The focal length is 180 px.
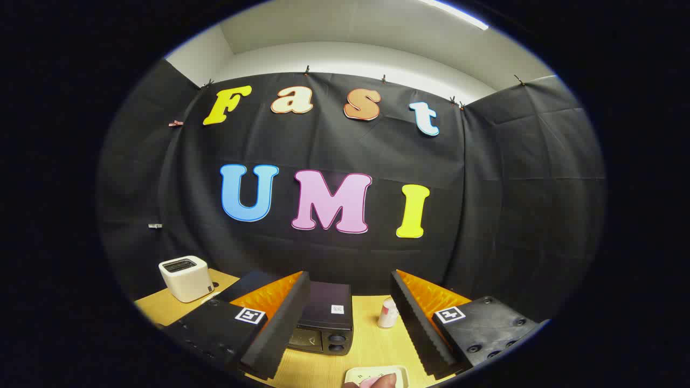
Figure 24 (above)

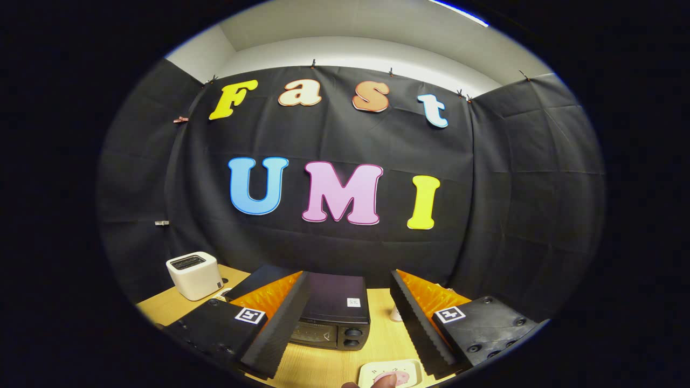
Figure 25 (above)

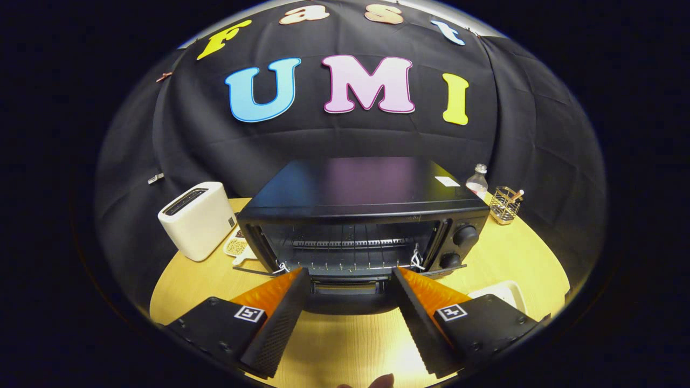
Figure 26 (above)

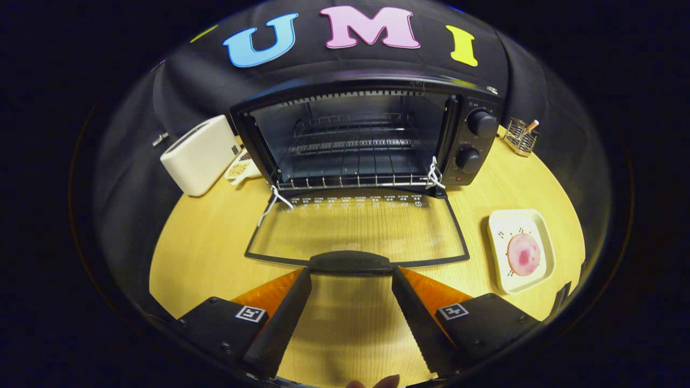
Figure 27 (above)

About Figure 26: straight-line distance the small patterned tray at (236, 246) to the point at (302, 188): 0.274 meters.
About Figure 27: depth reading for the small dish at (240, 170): 0.350 meters.
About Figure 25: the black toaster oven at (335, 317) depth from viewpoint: 0.286 meters.
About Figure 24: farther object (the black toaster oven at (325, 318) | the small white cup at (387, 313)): The small white cup.
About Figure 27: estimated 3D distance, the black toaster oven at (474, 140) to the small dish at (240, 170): 0.457 meters.
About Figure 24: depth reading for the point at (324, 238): 0.814 meters.
